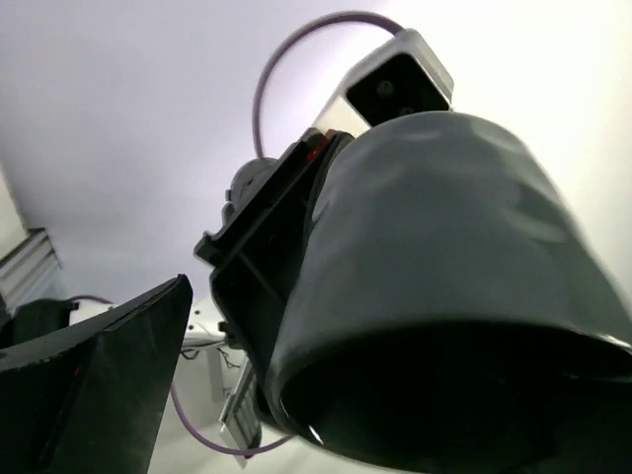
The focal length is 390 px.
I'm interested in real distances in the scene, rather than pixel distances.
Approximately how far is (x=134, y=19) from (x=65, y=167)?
0.286m

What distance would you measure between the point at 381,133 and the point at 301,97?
0.645m

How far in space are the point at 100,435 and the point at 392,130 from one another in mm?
112

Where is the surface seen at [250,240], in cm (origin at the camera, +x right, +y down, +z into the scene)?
(-3.1, 0.0, 18.4)

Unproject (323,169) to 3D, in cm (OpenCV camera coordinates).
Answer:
(0.4, -3.2, 17.4)

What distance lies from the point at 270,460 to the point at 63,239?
69.2 cm

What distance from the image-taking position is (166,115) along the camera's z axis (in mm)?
688

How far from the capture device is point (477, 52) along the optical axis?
74.8 centimetres

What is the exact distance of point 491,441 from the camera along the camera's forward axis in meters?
0.082

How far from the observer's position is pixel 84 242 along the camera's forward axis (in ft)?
2.479

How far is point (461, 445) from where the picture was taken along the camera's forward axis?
9.9cm

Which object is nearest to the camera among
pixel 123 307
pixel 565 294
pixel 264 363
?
pixel 565 294

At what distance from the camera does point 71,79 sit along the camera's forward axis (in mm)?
637

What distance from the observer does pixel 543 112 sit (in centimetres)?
82.0

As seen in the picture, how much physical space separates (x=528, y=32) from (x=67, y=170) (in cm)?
91.1

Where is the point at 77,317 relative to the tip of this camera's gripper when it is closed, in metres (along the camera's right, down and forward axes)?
(-0.306, 0.085, 0.354)

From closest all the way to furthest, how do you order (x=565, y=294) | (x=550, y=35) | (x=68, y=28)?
(x=565, y=294)
(x=68, y=28)
(x=550, y=35)

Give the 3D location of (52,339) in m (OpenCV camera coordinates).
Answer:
(-0.058, 0.022, 0.085)

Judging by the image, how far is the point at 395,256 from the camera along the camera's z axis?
0.273ft

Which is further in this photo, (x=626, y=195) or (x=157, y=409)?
(x=626, y=195)

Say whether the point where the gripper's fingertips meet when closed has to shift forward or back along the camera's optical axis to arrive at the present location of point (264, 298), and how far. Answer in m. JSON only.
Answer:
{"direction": "forward", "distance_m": 0.026}

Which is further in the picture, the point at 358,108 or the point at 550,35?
the point at 550,35

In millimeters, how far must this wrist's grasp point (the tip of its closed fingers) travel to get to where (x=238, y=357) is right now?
865

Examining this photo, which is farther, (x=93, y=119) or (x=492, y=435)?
(x=93, y=119)

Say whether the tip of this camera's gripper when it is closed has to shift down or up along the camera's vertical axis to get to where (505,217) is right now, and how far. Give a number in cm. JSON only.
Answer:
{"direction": "up", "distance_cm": 2.2}

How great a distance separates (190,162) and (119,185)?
138 millimetres

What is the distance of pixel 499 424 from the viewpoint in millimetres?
78
